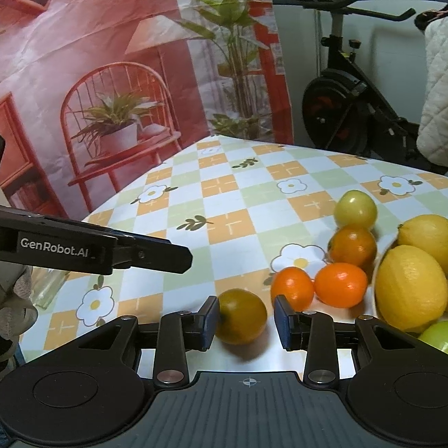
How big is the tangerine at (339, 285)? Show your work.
True span ≈ 3.5 cm
Edges: (334, 307), (346, 263)
Span in the image = √((346 - 334)² + (307 - 263)²) = 46 px
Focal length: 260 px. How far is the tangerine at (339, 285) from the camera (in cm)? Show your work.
Distance = focal length · true span / span in the image = 260 · 3.5 / 46 = 19.8 cm
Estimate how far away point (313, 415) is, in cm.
4.3
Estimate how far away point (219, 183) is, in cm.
39.5
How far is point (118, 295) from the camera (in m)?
0.25
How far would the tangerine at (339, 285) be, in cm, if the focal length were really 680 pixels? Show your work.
Distance = focal length · true span / span in the image = 680 · 3.5 / 46 = 51.7 cm
